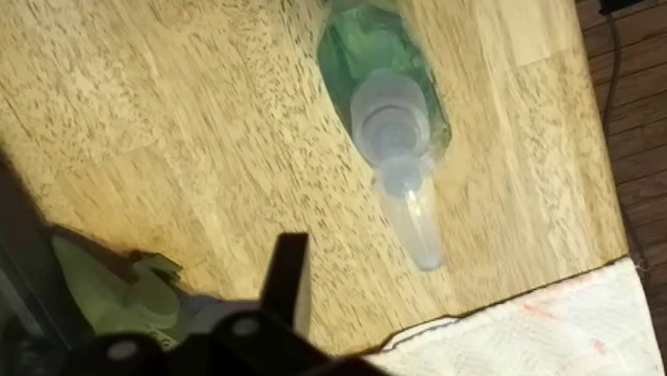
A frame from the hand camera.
### I'm trying to figure out if the wooden tabletop at [157, 56] or the paper towel at [540, 346] is closer to the camera. Which?
1: the wooden tabletop
2: the paper towel
1

### If you stretched a string from the wooden tabletop at [157, 56] straight to the paper towel at [540, 346], how long would it be?
1: 11 inches
2: 3 inches
3: 6 inches
1

### Any idea how far the point at [636, 44] is from the liquid soap bottle at [368, 50]?
1: 75 inches
2: 124 inches
3: 46 inches
3

### Camera-to-liquid soap bottle at [368, 50] range?
1: 5 inches
2: 2 inches
3: 9 inches
4: 1 inch
3

### Where along the depth axis is the point at [651, 21], counting from the camera?
1: 155 inches
2: 48 inches
3: 86 inches
4: 27 inches
2

### Next, the distance between the point at [651, 21] and the point at [357, 122].
1: 22 inches
2: 47 inches
2

### i need the depth for the point at [32, 315]
1: 111 inches
2: 15 inches
3: 29 inches
4: 56 inches
2

### How far back from the lens is the point at [517, 327]?
1: 23 inches
2: 17 inches
2

